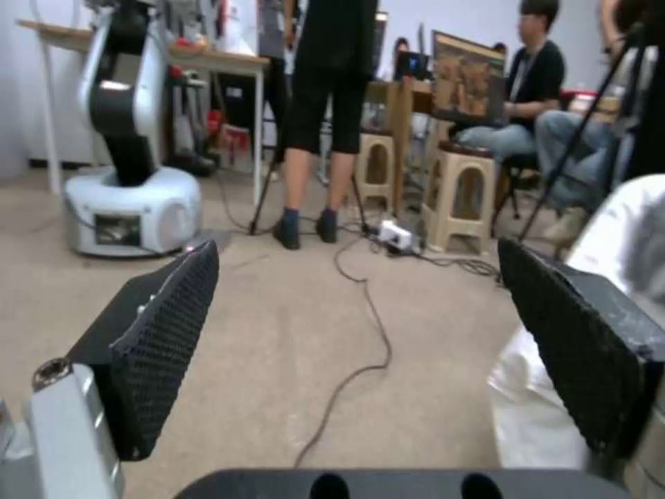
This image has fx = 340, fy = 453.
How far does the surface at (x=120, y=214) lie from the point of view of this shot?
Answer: 4.4 feet
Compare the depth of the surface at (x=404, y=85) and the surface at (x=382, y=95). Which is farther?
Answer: The surface at (x=382, y=95)
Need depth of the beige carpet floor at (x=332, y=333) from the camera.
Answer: 3.7 feet
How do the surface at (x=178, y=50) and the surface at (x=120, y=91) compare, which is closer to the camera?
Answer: The surface at (x=120, y=91)
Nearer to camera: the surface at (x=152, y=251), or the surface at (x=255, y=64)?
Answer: The surface at (x=152, y=251)
